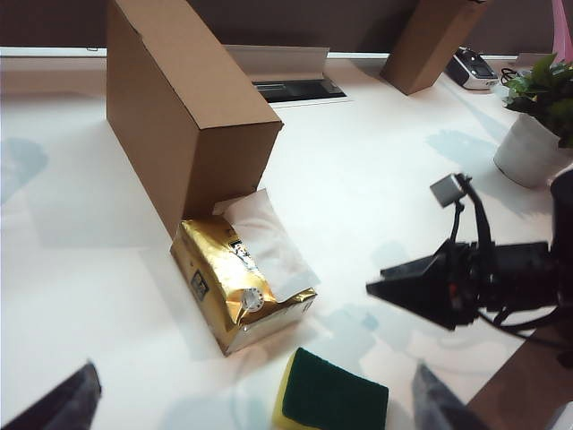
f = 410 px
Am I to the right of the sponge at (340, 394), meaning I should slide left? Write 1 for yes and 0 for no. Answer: 0
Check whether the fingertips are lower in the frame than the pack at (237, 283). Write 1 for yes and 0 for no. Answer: 1
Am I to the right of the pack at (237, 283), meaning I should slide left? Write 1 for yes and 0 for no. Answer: 1
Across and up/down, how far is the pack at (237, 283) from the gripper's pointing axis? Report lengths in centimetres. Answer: 4.8 to the left, 16.8 down
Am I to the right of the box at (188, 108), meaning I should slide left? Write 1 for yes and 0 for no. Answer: 1
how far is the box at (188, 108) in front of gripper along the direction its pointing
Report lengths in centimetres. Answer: 29.6
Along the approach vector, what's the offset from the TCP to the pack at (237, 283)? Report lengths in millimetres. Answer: 247
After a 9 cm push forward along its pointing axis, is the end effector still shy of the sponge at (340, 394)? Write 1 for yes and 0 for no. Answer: 1
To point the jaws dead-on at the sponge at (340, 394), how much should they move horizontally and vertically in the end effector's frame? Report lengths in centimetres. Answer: 5.2 to the right, 25.9 down
